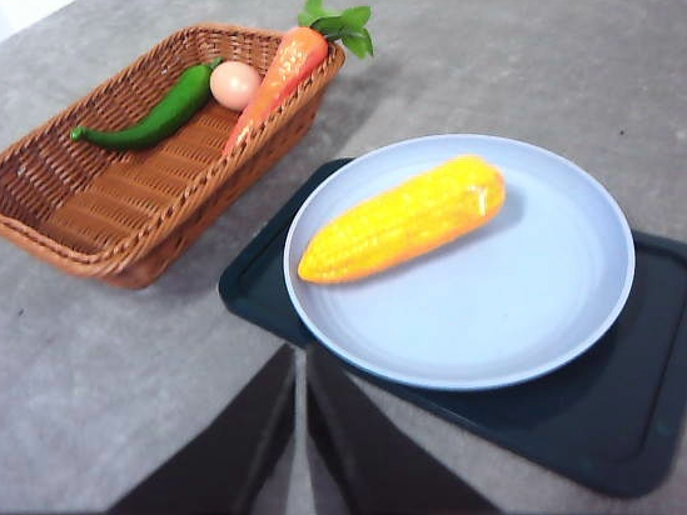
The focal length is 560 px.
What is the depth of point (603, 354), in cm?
29.6
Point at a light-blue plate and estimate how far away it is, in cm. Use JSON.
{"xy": [538, 303], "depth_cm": 32.1}
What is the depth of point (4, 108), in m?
0.656
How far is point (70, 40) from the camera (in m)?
0.768
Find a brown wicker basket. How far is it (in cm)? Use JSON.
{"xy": [127, 208], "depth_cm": 45.9}
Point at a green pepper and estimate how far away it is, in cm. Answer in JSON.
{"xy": [157, 116], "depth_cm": 50.3}
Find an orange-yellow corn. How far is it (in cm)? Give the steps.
Pixel: (403, 220)
Edge pixels: (298, 273), (501, 175)
Span in pixels = √((501 − 298)² + (273 − 175)²) = 225 px
True span ≈ 13.6 cm
Distance from the camera = focal length × true span / span in pixels = 560 × 13.6 / 225 = 33.8 cm
